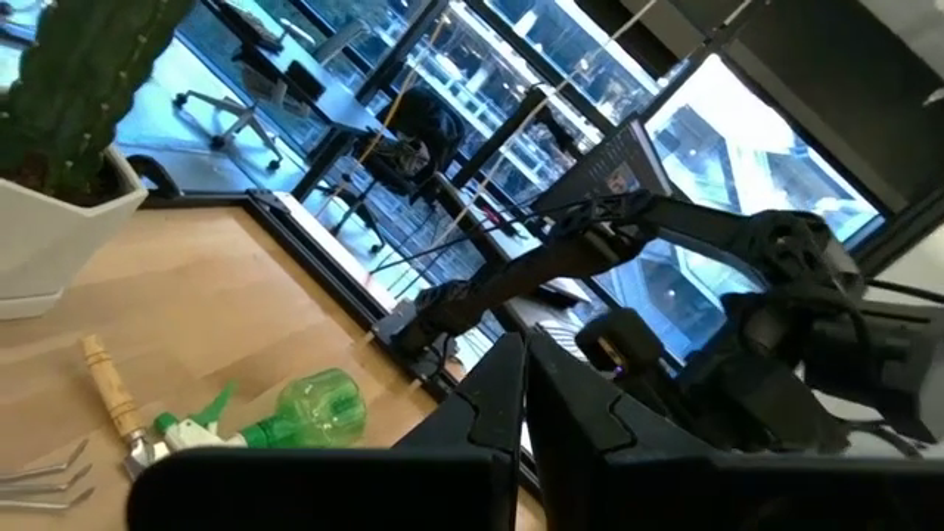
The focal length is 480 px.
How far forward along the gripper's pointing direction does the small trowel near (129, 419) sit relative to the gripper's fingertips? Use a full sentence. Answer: Depth-wise, along the approach, the small trowel near (129, 419) lies in front of the fingers by 0.222 m.
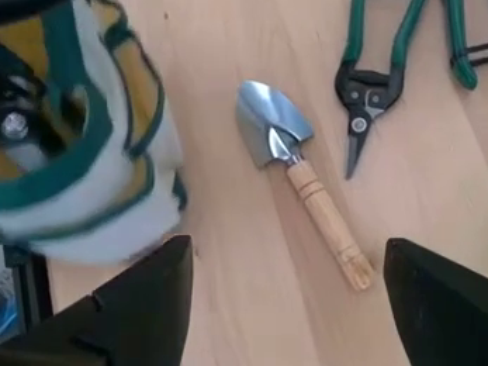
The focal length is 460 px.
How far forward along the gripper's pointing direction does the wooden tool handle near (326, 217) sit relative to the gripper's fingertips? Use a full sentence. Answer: Depth-wise, along the approach, the wooden tool handle near (326, 217) lies in front of the fingers by 0.177 m.
